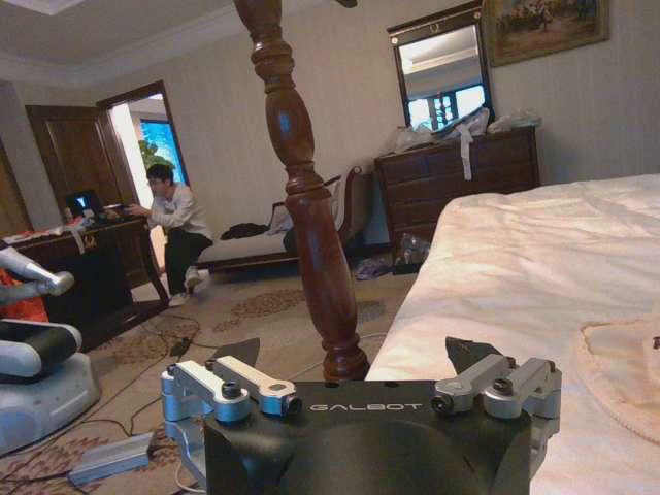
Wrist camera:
Q1. Given pixel <81, 171> and the wooden bedpost at <309, 206>, return the one farther from the camera.
A1. Pixel <81, 171>

Q2. Which one is more in the foreground, pixel <621, 435> or pixel <401, 195>?
A2. Pixel <621, 435>

Q3. what is distance of pixel <625, 167> to the camera
A3. About 10.3 ft

Q4. whether pixel <229, 170> is farther from the viewer than pixel <316, 299>
A4. Yes

Q5. how far away is pixel <69, 470> from the camera in this shot
A5. About 4.8 ft

